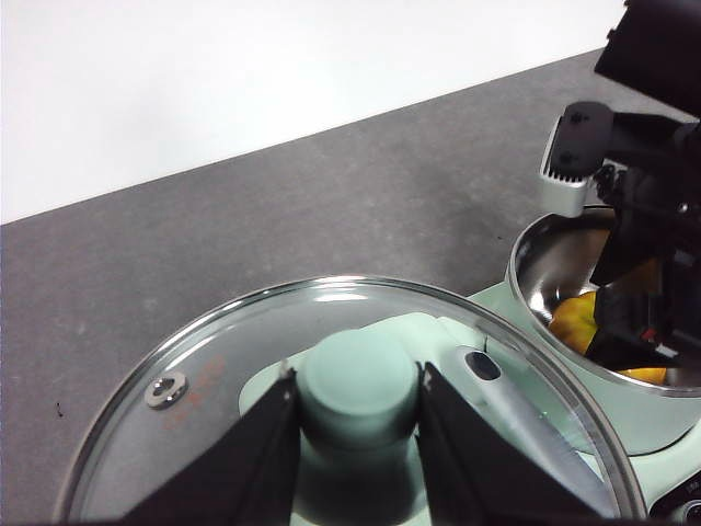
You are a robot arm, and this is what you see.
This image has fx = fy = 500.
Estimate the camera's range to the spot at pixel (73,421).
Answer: approximately 16.1 in
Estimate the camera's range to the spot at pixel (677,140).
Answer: approximately 8.9 in
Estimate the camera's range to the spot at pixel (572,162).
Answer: approximately 9.4 in
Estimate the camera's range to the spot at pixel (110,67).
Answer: approximately 20.7 in
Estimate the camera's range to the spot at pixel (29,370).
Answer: approximately 17.4 in
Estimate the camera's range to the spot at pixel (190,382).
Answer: approximately 6.4 in
